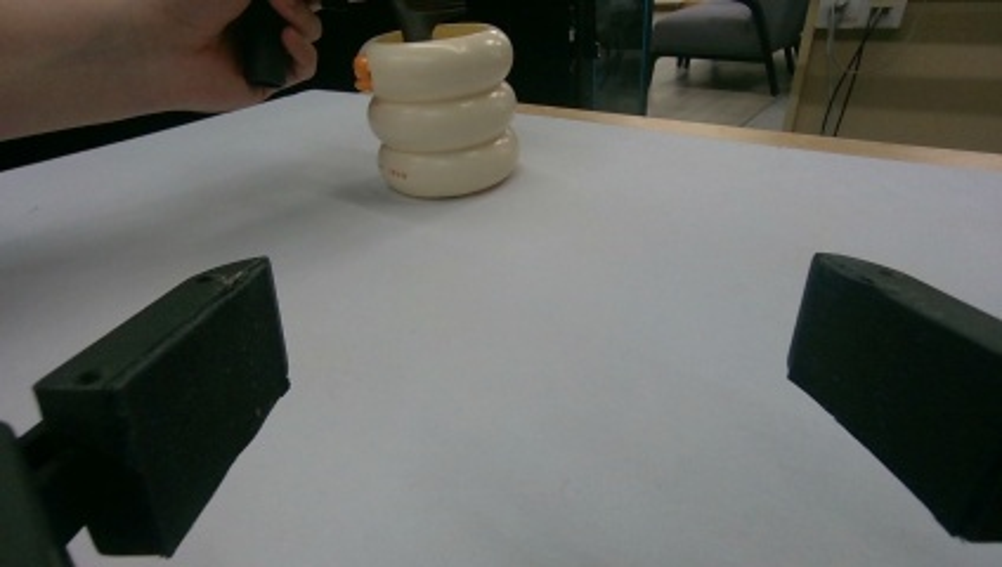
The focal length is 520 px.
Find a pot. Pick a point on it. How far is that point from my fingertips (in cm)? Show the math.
Where the fingertips would meet: pixel (540, 313), depth ≈ 11.2 cm
Pot: pixel (443, 112), depth ≈ 31.8 cm
Forward = object depth - fingertip depth = 31.8 - 11.2 = 20.6 cm
Right of the fingertips ≈ -4.4 cm
Down from the fingertips ≈ -11.3 cm
Total distance = √(forward² + right² + down²) = √(20.6² + (-4.4)² + (-11.3)²) = 23.9 cm
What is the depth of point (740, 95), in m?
3.075
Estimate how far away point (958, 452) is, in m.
0.065
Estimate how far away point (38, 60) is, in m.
0.252
